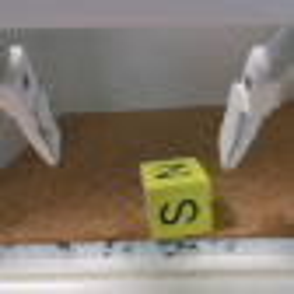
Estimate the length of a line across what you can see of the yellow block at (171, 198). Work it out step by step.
Real size ≈ 3.2 cm
Edges: (148, 201), (207, 194)
Apparent size = √((207 - 148)² + (201 - 194)²) = 59 px
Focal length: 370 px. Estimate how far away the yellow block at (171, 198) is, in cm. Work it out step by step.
Depth = focal length × real size / apparent size = 370 × 3.2 / 59 = 20.1 cm
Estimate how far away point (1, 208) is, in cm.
25.9
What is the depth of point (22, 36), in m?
0.403
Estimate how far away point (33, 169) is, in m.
0.323
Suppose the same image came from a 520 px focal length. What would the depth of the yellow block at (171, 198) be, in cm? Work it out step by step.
Depth = focal length × real size / apparent size = 520 × 3.2 / 59 = 28.2 cm
